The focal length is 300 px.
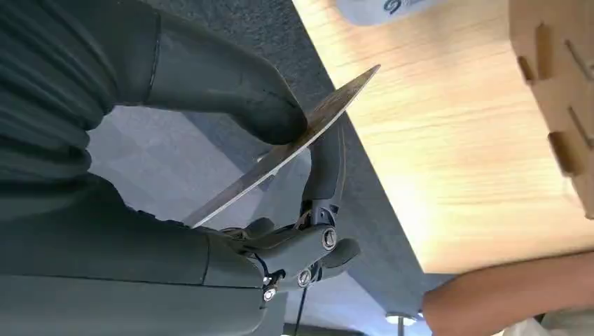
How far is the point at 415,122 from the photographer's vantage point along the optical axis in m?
0.27

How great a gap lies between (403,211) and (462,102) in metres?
0.18

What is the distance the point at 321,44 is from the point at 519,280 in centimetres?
41.6

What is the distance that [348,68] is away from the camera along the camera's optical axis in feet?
0.80

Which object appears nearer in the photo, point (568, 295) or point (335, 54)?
point (335, 54)

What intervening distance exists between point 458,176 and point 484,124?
0.07m

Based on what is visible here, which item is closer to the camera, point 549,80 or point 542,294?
point 549,80

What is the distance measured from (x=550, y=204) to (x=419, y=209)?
5.15 inches

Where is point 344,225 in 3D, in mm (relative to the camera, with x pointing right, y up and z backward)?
(318, -374, -2067)

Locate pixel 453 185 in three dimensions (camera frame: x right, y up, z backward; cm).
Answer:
(17.0, -1.7, -32.9)

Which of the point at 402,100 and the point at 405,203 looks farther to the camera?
the point at 405,203

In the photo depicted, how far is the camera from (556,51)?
12.2 centimetres

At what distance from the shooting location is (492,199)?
334 mm

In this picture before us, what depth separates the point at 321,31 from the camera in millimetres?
225

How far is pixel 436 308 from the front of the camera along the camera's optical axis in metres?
0.47

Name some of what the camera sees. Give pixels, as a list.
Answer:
- card (293, 143)

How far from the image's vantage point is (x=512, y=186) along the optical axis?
0.31 metres

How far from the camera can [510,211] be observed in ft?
1.13
